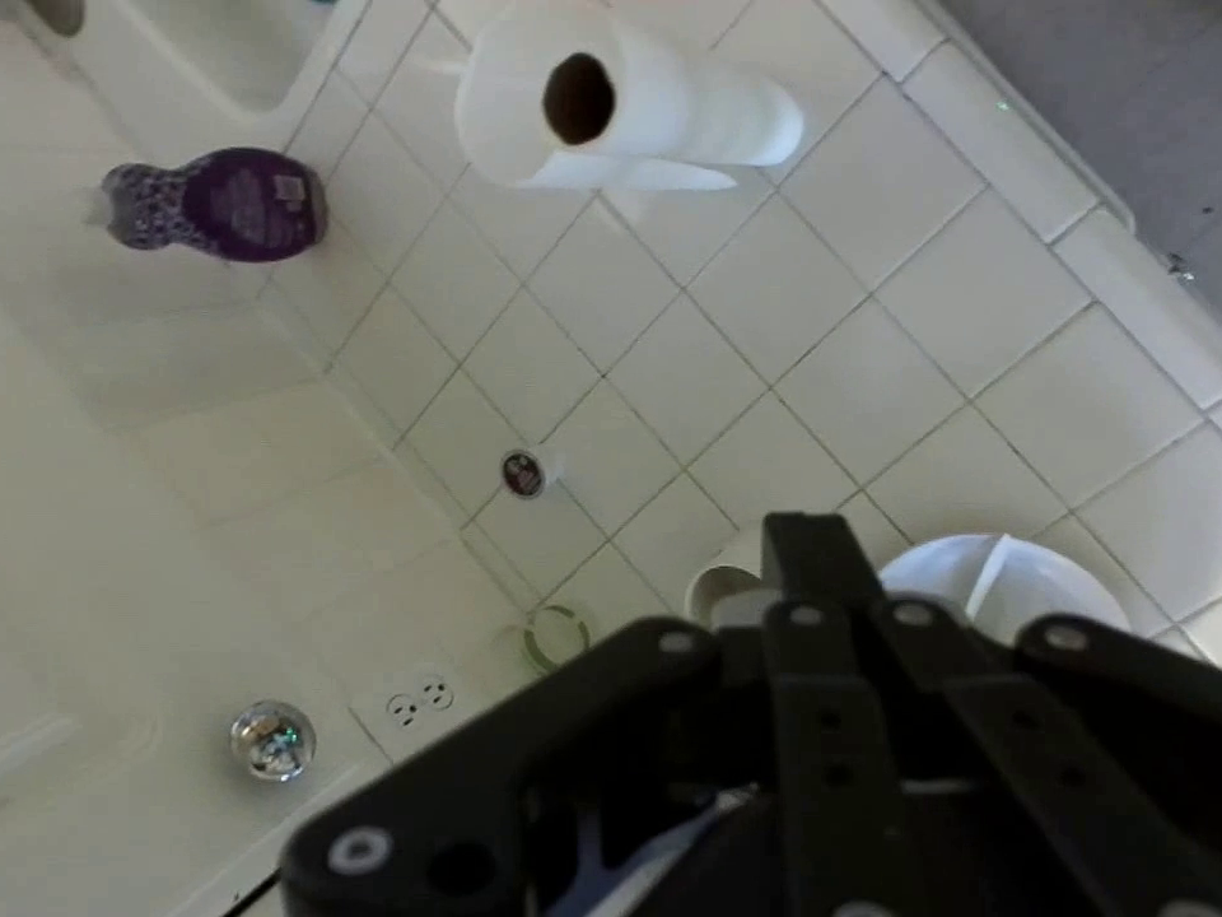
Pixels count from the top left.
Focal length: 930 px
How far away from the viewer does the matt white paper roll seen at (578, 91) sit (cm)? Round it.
~49 centimeters
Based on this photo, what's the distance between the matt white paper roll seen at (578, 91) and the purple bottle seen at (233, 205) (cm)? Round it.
~48 centimeters
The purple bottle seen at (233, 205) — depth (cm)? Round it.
~84 centimeters
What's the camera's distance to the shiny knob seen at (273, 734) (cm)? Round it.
~35 centimeters
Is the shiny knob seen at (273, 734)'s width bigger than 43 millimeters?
no
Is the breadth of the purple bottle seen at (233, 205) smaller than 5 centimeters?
no
